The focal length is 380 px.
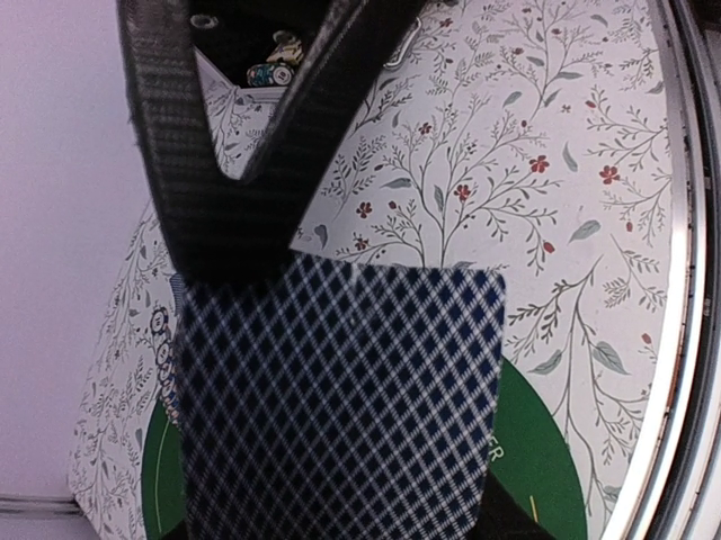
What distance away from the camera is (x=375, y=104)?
0.41 metres

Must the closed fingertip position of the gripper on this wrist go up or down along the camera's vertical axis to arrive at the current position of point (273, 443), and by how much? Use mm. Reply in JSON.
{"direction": "up", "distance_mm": 23}

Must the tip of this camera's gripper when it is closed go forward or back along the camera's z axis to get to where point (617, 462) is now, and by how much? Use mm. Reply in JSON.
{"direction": "forward", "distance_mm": 104}

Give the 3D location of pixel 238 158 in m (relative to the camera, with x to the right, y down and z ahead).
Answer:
(-0.164, -0.147, 0.498)

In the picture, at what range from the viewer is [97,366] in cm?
51.2

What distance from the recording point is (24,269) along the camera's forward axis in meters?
0.42

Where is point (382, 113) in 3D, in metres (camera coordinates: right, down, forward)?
(0.028, -0.168, 0.402)

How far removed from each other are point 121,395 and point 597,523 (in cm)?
57.2

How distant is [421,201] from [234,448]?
309mm

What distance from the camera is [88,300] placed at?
0.52 m

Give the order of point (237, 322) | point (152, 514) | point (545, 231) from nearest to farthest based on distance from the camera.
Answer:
point (237, 322)
point (545, 231)
point (152, 514)

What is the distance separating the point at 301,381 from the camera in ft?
0.19

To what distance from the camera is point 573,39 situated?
321 mm

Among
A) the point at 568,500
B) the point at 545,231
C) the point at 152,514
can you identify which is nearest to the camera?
the point at 568,500

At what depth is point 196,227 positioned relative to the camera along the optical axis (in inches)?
1.91

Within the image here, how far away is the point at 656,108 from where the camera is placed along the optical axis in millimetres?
258

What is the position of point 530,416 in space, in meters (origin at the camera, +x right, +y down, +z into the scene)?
(0.121, 0.107, 0.238)

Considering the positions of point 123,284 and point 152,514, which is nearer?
point 152,514

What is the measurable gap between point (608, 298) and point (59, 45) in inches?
29.04

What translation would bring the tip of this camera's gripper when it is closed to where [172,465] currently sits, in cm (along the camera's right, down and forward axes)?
(-21.3, 18.0, 27.5)

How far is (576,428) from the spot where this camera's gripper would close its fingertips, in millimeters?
207

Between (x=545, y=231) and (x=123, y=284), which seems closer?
(x=545, y=231)

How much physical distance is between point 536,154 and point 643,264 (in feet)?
0.43

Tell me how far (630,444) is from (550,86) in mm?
323

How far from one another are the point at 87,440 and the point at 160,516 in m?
0.23

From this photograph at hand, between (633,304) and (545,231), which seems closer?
(633,304)

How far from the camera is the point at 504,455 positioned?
0.774 ft
